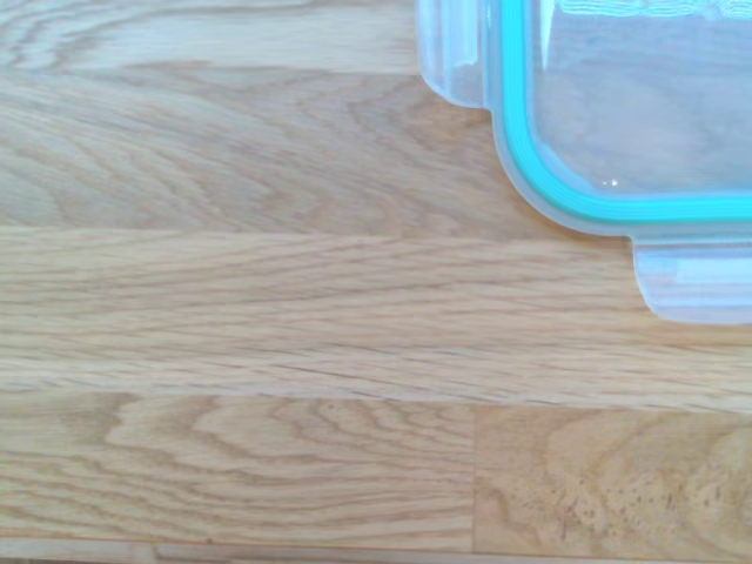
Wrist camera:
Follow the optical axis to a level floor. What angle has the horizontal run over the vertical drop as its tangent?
Approximately 4 degrees
